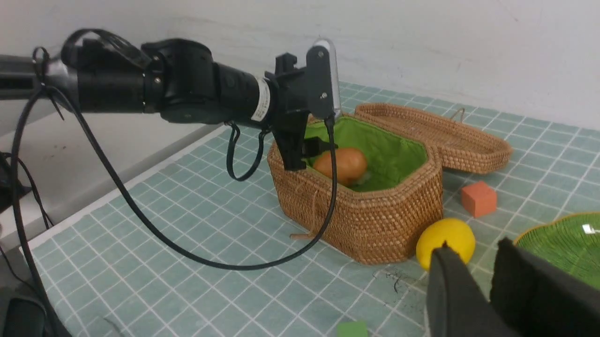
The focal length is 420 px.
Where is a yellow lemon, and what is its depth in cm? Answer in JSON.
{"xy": [451, 230], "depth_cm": 54.7}
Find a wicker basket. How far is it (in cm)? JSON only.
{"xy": [476, 152], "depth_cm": 63.8}
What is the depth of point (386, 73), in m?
1.04
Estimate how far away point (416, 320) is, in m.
0.52
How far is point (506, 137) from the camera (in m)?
0.79
